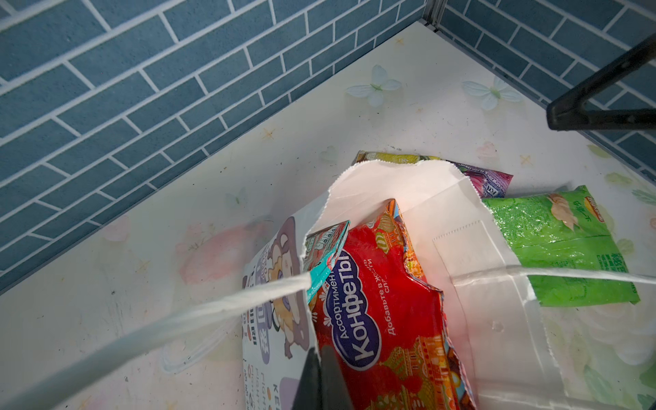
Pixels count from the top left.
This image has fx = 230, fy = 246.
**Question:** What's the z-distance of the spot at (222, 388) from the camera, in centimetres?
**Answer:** 33.8cm

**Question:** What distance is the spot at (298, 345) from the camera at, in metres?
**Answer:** 0.100m

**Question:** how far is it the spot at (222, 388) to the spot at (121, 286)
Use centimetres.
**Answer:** 24.9cm

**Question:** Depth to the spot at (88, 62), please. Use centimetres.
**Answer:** 29.0cm

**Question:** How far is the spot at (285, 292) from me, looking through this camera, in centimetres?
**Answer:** 9.9cm

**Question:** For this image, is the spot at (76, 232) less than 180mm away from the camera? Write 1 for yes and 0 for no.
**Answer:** 0

